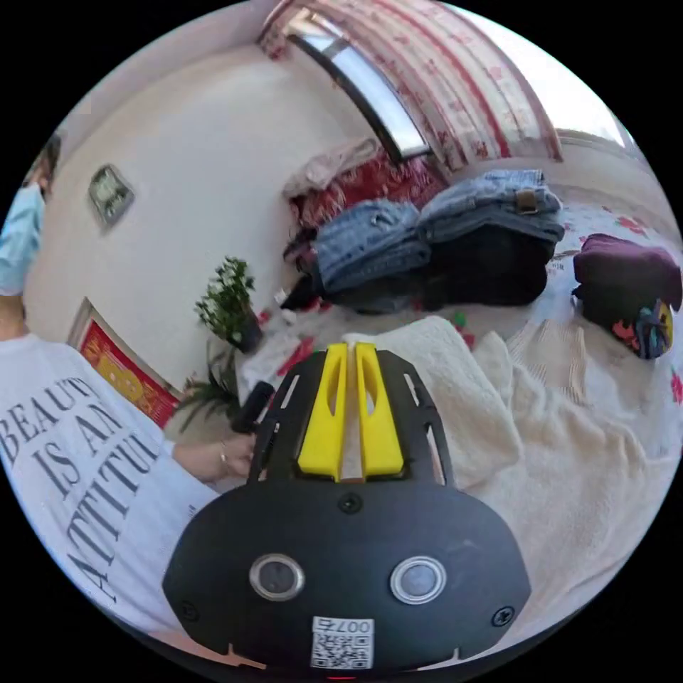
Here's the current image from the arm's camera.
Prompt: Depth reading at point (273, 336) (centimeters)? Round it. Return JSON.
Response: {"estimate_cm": 95}

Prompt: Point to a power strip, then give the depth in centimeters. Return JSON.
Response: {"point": null, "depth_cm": null}

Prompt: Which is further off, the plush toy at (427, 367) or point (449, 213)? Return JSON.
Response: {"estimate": null}

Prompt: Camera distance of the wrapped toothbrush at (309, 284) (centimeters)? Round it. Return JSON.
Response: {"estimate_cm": null}

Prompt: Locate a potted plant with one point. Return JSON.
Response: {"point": [228, 299]}

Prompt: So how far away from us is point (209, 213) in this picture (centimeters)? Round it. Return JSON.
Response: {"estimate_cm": 96}

